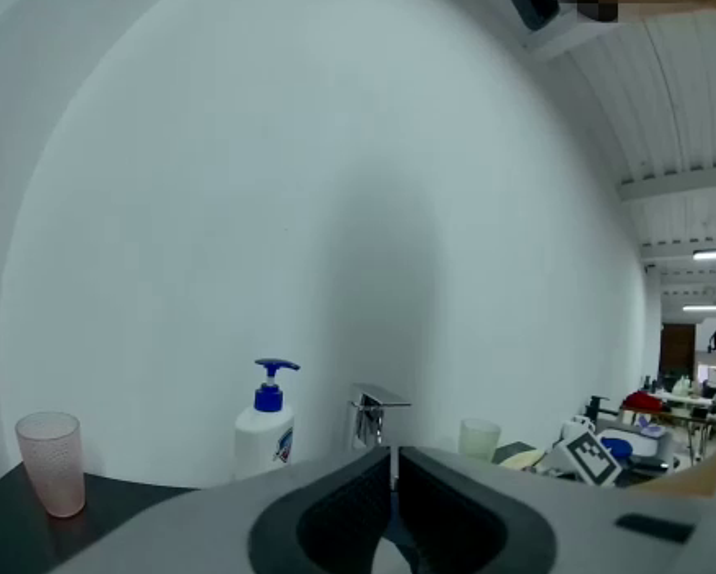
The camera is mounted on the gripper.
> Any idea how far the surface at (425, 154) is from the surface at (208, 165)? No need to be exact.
Around 40 cm.
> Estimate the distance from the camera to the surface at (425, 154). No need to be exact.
Around 49 cm.
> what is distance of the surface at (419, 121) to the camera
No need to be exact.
Around 49 cm.
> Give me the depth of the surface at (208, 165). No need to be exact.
Around 32 cm.
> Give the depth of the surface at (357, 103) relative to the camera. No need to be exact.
Around 43 cm.
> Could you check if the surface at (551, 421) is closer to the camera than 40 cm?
No.
